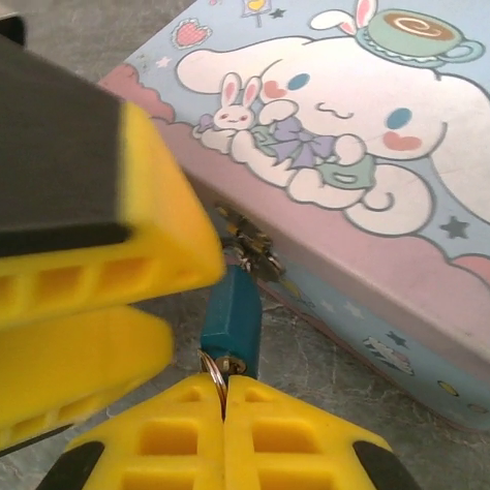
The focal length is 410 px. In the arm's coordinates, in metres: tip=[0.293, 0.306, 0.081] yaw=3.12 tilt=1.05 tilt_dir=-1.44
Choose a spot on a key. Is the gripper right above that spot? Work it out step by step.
Key: at (220, 365)
Where the gripper would land: (228, 396)
Gap right in the picture ≈ -0.001 m
Gap up in the picture ≈ 0.007 m
Picture right, in the arm's axes = (cos(yaw), sin(yaw)) = (cos(3.12), sin(3.12)) = (-1.000, 0.022)
Picture up, in the arm's axes = (-sin(yaw), cos(yaw)) = (-0.022, -1.000)
Move = gap right × picture right + gap up × picture up = -0.001 × (-1.000, 0.022) + 0.007 × (-0.022, -1.000) = (0.001, -0.007) m
Target = tip + move = (0.293, 0.306) + (0.001, -0.007) = (0.294, 0.299) m
Distance to move = √(0.001² + (-0.007)²) = 0.007 m
Lined up (within 0.02 m)? 0.007 < 0.02, so yes
